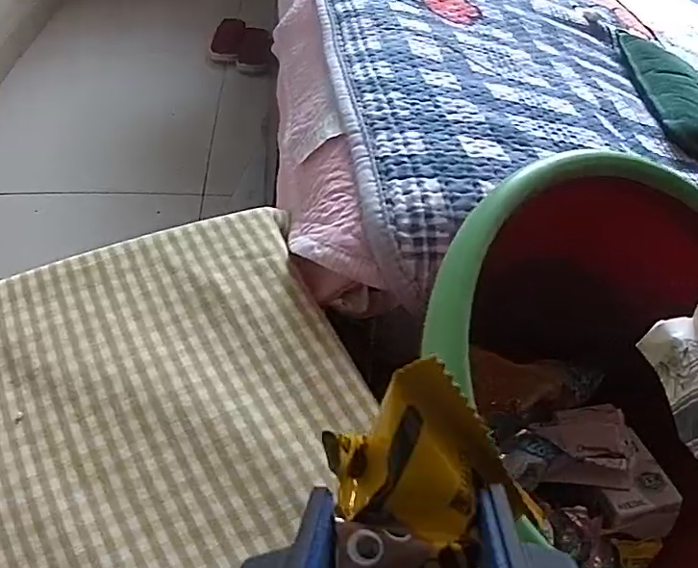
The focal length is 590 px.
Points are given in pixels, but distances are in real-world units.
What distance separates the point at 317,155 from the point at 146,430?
9.50 inches

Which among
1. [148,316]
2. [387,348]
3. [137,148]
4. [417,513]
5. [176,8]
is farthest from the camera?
[176,8]

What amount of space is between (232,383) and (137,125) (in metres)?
1.058

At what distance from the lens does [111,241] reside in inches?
38.27

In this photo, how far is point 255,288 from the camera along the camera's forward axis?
35.7cm

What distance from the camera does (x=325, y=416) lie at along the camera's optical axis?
30.8 cm

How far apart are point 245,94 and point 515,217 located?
3.835 feet

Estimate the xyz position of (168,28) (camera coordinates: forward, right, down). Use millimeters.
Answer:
(1545, -528, -742)

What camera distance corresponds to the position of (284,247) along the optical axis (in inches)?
15.25

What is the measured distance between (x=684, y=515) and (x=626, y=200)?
8.21 inches

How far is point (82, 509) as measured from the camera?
0.250 m

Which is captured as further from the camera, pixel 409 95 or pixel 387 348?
pixel 409 95

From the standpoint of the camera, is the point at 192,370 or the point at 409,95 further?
the point at 409,95

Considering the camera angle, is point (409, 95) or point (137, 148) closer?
point (409, 95)

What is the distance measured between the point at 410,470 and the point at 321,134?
1.210 feet

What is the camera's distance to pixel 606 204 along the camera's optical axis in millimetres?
313

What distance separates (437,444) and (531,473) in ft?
0.795

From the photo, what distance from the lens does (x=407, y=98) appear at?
453 mm

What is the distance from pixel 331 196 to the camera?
39.3 cm

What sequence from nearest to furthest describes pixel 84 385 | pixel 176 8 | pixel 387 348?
1. pixel 84 385
2. pixel 387 348
3. pixel 176 8

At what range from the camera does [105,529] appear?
246 mm

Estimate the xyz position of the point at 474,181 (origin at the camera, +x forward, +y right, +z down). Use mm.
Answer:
(380, 81, -68)

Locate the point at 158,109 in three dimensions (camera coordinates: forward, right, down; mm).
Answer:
(1256, -434, -400)
